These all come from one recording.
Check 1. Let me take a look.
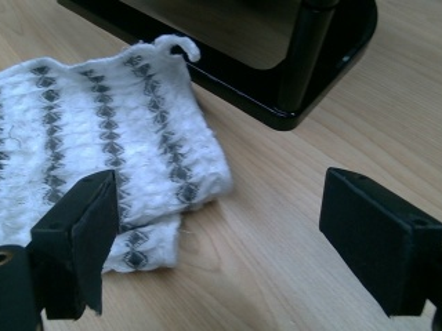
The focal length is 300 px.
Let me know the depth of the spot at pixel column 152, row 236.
13.7 cm

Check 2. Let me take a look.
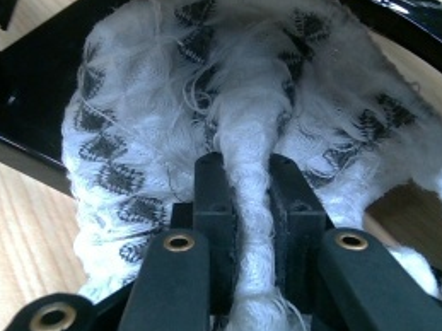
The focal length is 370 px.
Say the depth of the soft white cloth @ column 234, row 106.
9.8 cm

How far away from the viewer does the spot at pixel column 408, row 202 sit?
14.6 cm

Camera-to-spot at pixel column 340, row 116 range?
10.9 cm

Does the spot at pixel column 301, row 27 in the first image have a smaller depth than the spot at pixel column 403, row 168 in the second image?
nope

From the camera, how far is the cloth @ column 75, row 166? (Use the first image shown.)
15.7 cm

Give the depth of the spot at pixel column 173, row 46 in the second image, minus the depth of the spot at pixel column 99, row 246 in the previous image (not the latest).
2.2 cm

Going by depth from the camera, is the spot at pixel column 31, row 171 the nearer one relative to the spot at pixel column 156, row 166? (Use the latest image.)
nope

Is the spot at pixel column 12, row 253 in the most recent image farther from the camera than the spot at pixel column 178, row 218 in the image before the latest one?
nope

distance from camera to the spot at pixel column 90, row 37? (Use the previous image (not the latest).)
25.0 cm

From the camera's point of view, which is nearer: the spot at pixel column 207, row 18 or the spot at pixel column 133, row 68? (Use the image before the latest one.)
the spot at pixel column 133, row 68

